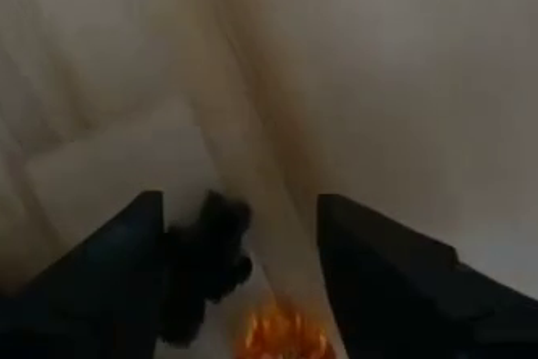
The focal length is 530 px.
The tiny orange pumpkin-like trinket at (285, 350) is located 0.032 metres from the end effector's fingertips.
